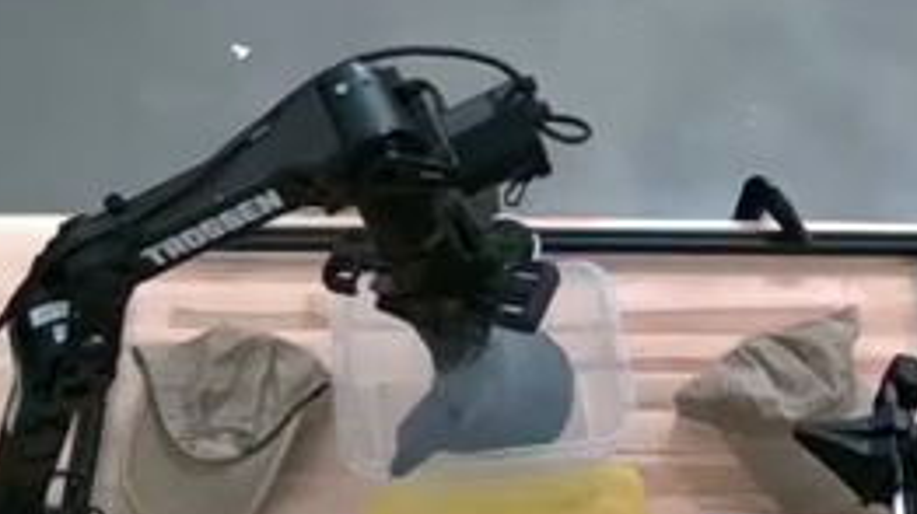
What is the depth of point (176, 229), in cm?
67.4
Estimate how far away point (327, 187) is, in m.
0.677
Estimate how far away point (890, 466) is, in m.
0.834
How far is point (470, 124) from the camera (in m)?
0.718
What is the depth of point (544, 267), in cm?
79.7
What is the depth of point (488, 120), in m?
0.721
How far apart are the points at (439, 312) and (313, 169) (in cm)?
24.5
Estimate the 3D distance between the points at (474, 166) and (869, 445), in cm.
37.5
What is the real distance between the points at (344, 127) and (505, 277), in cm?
18.3
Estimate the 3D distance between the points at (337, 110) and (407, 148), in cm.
4.8
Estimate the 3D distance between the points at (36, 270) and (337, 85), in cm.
24.2
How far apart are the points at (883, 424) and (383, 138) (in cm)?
45.2
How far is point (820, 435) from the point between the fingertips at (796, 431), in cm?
1.9
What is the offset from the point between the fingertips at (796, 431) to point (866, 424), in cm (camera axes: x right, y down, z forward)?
5.4, -0.5, -0.2
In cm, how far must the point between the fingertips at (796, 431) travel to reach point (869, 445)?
5.6
